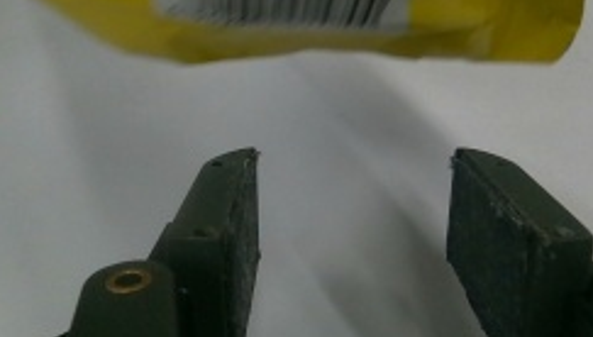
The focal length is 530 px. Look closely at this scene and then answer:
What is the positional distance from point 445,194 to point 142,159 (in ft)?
0.284

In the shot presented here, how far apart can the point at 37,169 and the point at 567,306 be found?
0.152 m

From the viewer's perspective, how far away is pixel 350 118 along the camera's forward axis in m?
0.144

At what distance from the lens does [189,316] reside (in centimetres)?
7.3

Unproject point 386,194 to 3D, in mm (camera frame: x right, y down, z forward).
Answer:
(22, 6, 130)

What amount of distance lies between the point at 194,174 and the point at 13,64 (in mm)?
95

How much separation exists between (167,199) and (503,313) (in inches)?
3.86

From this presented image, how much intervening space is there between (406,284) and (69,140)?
11.3 centimetres

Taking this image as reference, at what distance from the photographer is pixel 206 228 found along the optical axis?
75 mm

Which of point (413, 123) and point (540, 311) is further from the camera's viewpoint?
point (413, 123)

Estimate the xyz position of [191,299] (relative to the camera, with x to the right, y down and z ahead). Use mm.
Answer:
(-14, 18, 73)

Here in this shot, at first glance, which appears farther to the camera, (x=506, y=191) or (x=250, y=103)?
(x=250, y=103)

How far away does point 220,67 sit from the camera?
166 millimetres

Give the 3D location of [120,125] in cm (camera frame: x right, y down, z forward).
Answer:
(-5.4, -1.3, 16.5)

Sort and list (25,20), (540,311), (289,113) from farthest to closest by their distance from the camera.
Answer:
(25,20) > (289,113) > (540,311)

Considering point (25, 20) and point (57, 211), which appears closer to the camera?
point (57, 211)

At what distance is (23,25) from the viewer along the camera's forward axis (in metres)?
0.204

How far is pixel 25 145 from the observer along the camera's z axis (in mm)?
172

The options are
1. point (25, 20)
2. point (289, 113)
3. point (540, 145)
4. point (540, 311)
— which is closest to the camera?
point (540, 311)

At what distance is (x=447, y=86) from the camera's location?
14.0 cm

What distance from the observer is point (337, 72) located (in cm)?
15.3

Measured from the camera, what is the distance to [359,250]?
0.410 feet

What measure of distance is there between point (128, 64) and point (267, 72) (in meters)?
0.051
